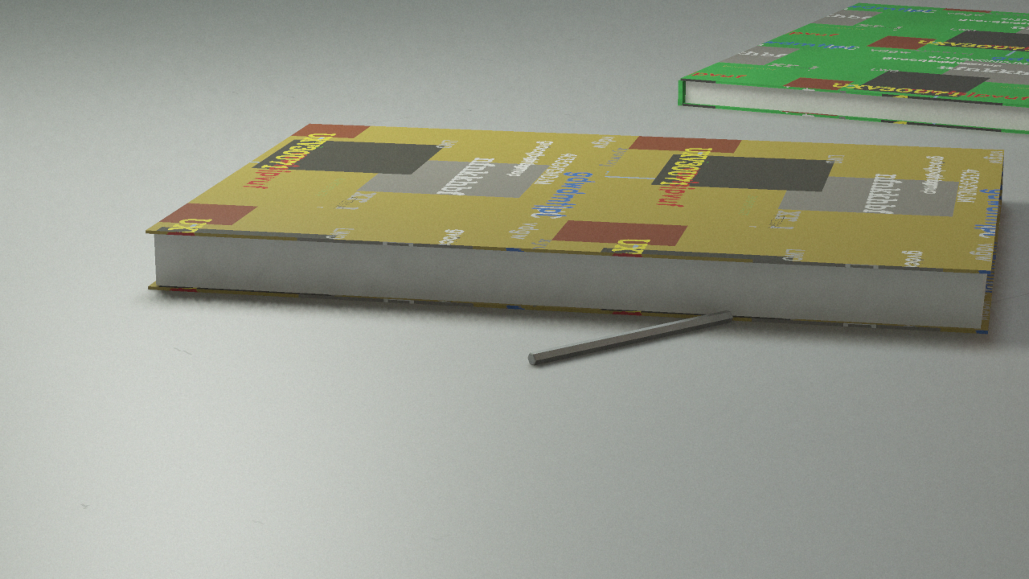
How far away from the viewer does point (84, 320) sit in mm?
684

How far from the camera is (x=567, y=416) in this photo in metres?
0.598

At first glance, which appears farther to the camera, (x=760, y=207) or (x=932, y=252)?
(x=760, y=207)

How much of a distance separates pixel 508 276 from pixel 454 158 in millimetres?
123

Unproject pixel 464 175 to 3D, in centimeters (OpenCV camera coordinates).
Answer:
(-1.6, -3.6, 78.2)

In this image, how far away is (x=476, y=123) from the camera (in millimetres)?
958

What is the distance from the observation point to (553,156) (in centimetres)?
81.0

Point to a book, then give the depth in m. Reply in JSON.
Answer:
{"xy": [602, 226], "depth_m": 0.714}

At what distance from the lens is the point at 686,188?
762 millimetres

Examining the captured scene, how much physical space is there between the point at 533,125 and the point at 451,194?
204mm

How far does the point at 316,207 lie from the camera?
739 mm

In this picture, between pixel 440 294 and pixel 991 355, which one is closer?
pixel 991 355

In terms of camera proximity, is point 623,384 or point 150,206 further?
point 150,206

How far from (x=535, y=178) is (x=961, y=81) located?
0.270 metres

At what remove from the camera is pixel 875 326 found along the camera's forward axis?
0.673 metres

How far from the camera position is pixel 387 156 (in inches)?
31.94

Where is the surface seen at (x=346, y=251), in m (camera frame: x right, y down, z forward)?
(-0.048, -0.011, 0.702)

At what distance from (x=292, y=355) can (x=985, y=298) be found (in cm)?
20.0
